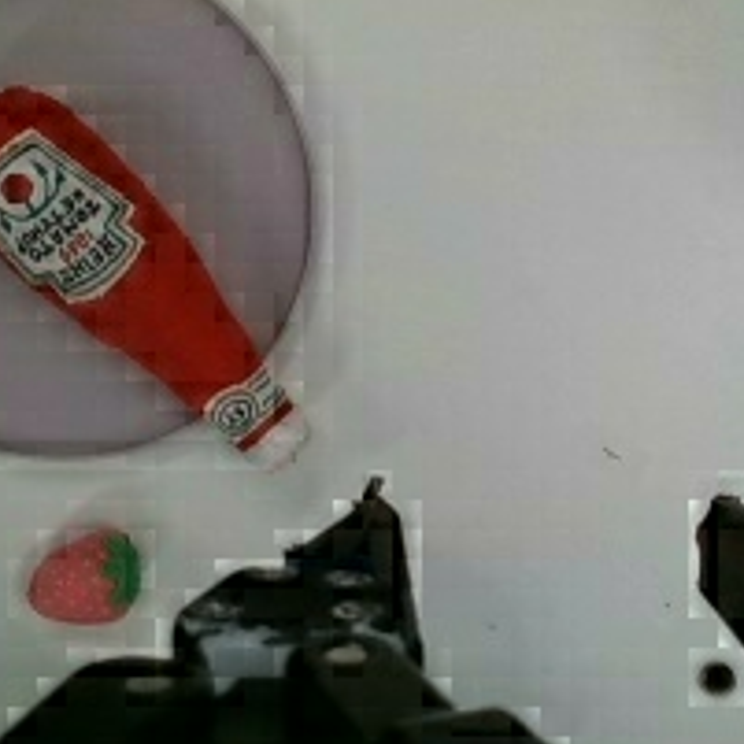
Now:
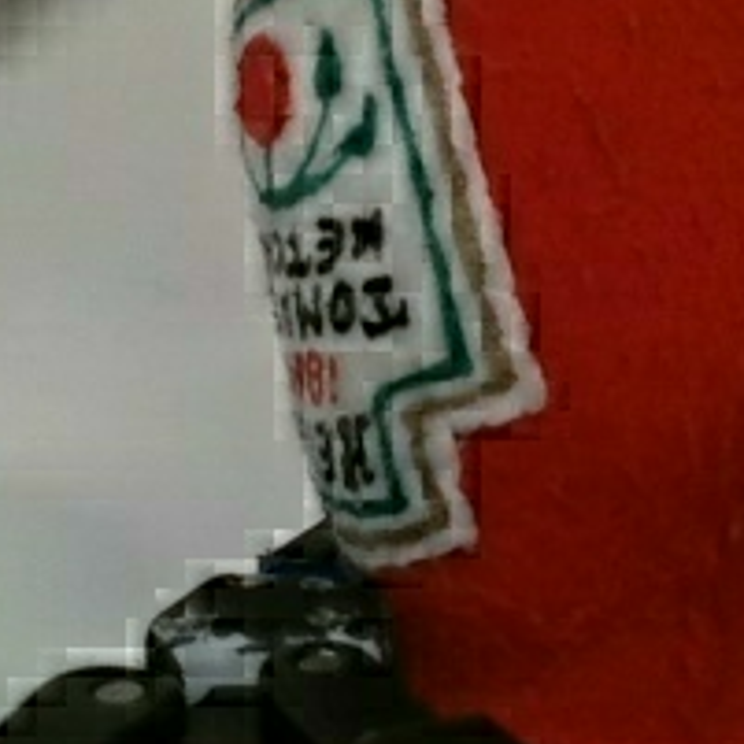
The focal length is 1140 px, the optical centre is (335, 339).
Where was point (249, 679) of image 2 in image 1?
on the gripper
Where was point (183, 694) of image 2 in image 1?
on the gripper
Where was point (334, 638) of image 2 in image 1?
on the gripper
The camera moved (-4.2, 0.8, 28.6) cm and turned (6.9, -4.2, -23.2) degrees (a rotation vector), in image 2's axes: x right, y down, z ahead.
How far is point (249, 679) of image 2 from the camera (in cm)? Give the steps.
Same point in image 1: it moves with the camera, so can't triangulate
Depth ≈ 10.9 cm
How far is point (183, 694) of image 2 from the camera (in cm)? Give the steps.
Same point in image 1: it moves with the camera, so can't triangulate
Depth ≈ 10.6 cm
